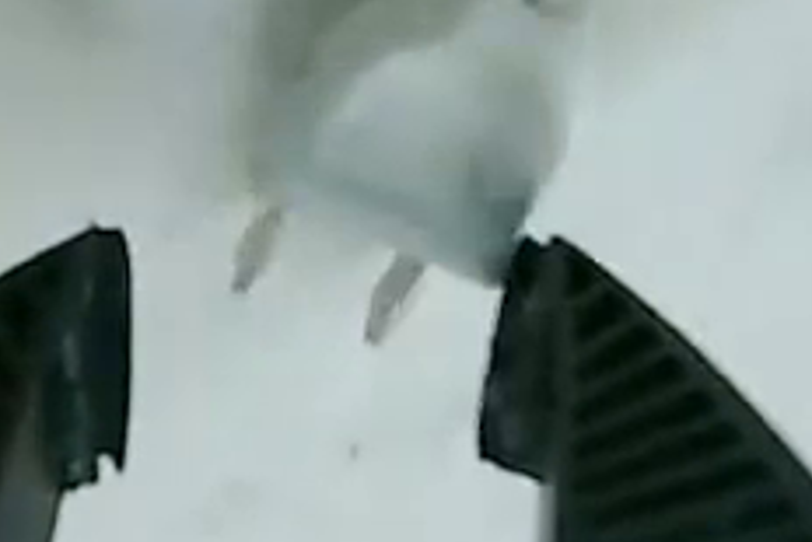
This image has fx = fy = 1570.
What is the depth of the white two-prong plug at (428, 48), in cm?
11.9
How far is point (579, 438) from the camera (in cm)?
10.2
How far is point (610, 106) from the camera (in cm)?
12.7
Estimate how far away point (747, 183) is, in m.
0.130
